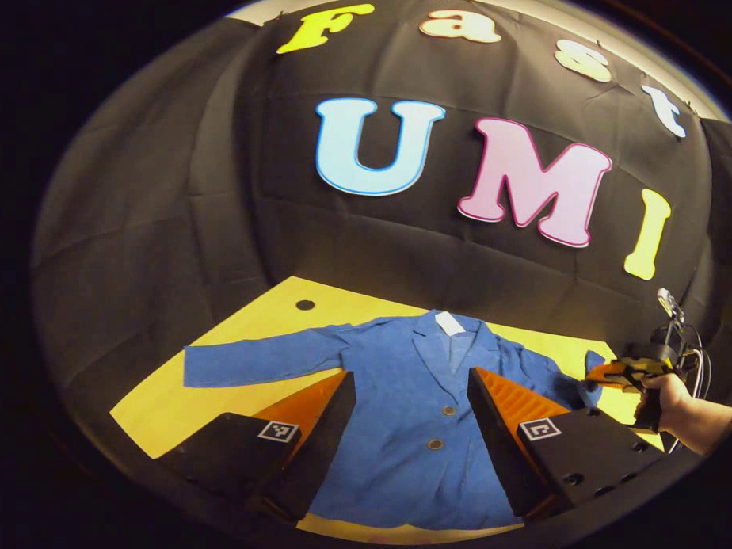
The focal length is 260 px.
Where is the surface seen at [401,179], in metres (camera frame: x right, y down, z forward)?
(0.072, -0.242, 0.527)

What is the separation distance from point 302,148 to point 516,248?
0.580m

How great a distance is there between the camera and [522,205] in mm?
427

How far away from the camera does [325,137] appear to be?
51.9 cm

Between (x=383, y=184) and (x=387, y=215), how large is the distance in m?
0.088

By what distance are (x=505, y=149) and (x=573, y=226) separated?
0.782 feet

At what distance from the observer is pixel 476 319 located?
23.82 inches

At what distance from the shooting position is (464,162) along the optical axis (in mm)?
464

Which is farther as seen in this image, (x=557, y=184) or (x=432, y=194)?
(x=432, y=194)

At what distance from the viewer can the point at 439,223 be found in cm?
55.9

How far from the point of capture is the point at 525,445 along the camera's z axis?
5.3 centimetres

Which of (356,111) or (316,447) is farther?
(356,111)

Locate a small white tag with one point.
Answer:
(450,322)

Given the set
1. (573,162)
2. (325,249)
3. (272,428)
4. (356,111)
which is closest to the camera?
(272,428)

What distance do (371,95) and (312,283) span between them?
0.599 m

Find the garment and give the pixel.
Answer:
[417, 420]

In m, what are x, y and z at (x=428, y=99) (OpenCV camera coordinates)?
(0.111, -0.432, 0.410)

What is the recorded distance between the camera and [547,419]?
6.1cm

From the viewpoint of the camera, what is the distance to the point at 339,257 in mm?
692
